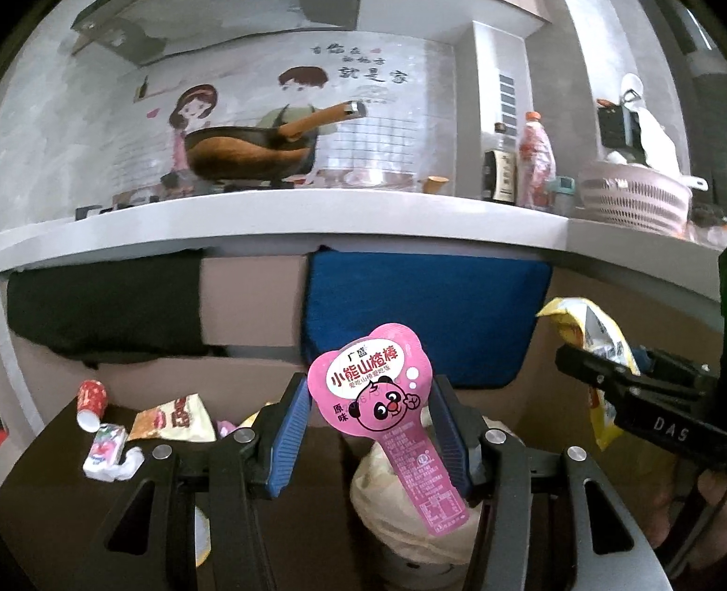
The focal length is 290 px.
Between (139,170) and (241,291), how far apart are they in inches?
35.70

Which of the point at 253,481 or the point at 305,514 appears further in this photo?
the point at 305,514

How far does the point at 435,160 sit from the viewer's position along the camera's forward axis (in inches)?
34.38

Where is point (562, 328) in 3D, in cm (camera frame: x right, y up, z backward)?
(15.5, -2.4, -18.4)

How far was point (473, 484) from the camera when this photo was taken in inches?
2.40

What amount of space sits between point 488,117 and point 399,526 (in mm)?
935

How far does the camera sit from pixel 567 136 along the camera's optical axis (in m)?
0.539

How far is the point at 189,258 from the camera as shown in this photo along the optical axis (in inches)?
13.33

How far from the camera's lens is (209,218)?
30.8cm

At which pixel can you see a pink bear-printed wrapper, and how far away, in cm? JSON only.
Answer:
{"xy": [387, 410], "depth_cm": 10.8}

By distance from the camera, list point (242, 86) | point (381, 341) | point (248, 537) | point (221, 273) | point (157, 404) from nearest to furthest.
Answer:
point (248, 537) → point (381, 341) → point (221, 273) → point (157, 404) → point (242, 86)

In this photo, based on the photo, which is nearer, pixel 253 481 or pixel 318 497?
pixel 253 481

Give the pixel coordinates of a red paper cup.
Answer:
(91,402)

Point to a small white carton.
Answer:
(105,447)

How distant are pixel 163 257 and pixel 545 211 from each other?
0.757m

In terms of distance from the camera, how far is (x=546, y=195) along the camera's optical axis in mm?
550

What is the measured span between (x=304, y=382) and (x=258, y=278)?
0.283 metres

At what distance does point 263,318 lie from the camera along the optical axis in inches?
14.83

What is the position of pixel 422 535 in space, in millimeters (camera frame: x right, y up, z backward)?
(65, -266, -233)

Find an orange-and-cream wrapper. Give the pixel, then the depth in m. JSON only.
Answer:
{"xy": [176, 419], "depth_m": 0.361}

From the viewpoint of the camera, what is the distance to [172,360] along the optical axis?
37.9 centimetres
